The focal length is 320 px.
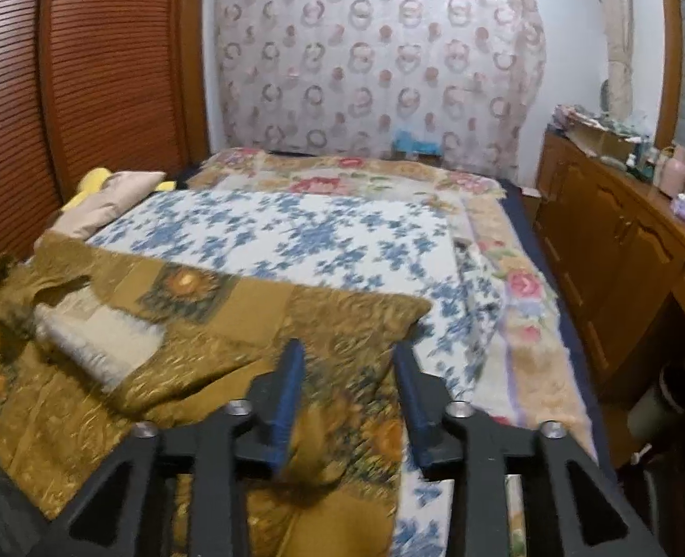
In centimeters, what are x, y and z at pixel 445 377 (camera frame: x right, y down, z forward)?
(8.1, 7.8, 23.5)

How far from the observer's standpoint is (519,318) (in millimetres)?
644

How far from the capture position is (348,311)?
26.4cm

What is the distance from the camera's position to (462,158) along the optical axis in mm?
1936

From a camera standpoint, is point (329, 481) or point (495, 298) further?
point (495, 298)

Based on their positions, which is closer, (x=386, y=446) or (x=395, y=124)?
(x=386, y=446)

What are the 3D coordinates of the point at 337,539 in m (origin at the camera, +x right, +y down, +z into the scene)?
(-0.004, 0.144, 0.133)

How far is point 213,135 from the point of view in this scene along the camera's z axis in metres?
2.225

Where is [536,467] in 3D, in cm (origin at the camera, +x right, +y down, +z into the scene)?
(4.5, 4.5, 5.6)

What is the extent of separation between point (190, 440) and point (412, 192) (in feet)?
4.136

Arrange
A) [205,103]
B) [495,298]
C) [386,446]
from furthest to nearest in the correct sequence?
[205,103] > [495,298] > [386,446]

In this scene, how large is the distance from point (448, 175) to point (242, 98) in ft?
5.396

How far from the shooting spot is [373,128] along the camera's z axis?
199.7 centimetres

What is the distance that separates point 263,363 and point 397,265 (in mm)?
196

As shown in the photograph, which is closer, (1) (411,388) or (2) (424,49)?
(1) (411,388)

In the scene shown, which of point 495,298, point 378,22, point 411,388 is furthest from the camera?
point 378,22

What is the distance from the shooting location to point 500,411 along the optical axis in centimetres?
46.3

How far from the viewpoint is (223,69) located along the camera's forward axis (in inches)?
74.63

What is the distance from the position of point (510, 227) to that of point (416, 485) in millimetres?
1047

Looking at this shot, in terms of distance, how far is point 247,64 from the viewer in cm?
185.3

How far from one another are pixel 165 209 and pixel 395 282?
0.407m

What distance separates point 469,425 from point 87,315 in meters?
0.352

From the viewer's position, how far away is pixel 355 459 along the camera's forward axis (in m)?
0.176
